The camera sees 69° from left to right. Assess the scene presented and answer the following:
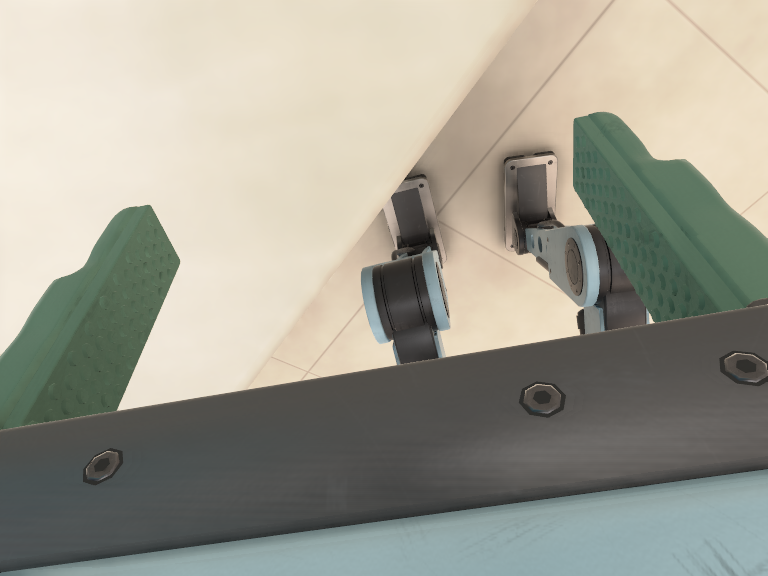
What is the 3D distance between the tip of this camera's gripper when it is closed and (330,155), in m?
0.072

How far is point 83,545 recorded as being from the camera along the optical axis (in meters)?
0.057

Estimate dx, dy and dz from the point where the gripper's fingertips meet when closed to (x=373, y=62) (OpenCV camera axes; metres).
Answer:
(0.002, -0.053, 0.045)

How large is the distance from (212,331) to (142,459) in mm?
214

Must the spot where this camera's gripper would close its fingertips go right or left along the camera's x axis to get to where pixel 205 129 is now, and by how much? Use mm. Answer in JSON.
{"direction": "left", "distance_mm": 60}

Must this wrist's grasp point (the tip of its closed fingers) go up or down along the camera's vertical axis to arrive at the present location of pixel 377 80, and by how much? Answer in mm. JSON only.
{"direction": "up", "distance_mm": 49}

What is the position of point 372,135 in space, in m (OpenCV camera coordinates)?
(-0.004, -0.058, 0.212)

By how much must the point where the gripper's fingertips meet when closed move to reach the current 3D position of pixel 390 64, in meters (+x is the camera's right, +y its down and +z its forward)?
(0.008, -0.053, 0.045)

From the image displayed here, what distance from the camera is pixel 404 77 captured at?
19.9cm

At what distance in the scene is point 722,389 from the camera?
0.056 m

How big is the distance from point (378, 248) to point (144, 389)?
2.753 ft

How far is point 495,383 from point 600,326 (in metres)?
0.608

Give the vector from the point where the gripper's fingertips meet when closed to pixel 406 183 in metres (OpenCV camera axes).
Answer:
(0.046, -0.161, 0.851)

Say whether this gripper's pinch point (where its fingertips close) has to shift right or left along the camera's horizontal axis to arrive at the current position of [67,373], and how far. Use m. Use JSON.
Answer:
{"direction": "left", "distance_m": 0.054}

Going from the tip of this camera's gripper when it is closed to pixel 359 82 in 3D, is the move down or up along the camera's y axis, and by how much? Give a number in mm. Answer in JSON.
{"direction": "up", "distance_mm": 48}

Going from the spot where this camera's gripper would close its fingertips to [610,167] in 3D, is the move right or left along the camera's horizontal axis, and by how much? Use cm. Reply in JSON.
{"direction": "right", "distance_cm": 5.3}

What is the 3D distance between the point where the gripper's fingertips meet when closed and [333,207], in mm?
82

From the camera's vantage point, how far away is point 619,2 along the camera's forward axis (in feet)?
2.782

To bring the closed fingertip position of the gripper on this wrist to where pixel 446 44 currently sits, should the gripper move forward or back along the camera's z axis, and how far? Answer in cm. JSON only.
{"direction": "forward", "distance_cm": 4.2}

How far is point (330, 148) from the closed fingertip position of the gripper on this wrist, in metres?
0.072
